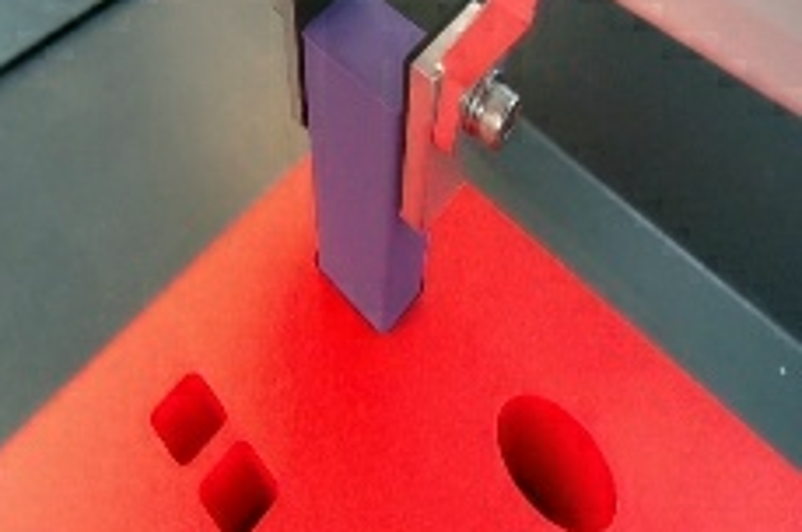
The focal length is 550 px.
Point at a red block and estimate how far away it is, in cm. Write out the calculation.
Pixel: (257, 495)
Edge pixels: (19, 435), (751, 435)
Span in pixels = 751 - 19 = 732 px
Physical span ~ 22.2 cm
Depth = focal length * physical span / span in pixels = 550 * 22.2 / 732 = 16.7 cm
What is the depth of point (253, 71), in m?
0.308
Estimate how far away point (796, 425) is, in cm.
21.6
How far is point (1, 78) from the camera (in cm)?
30.9
